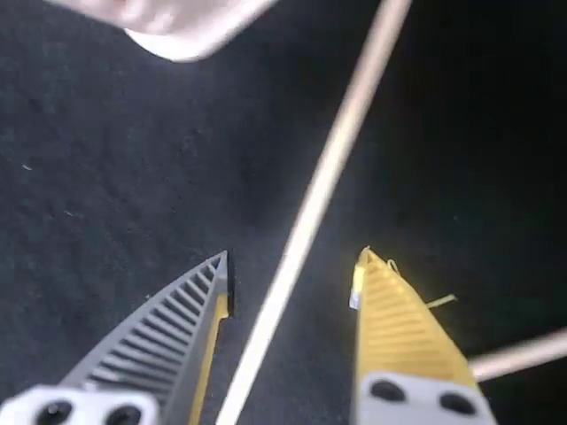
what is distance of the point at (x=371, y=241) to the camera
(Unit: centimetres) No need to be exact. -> 14cm
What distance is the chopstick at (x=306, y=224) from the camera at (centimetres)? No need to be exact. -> 14cm
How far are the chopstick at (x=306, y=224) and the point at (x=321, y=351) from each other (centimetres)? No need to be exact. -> 5cm
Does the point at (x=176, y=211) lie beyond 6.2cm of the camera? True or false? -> true
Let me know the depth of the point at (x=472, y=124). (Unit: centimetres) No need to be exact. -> 13cm
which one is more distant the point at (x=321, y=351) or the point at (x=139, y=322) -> the point at (x=321, y=351)
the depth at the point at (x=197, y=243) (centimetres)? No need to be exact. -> 15cm
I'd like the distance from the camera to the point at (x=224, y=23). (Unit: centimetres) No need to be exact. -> 13cm
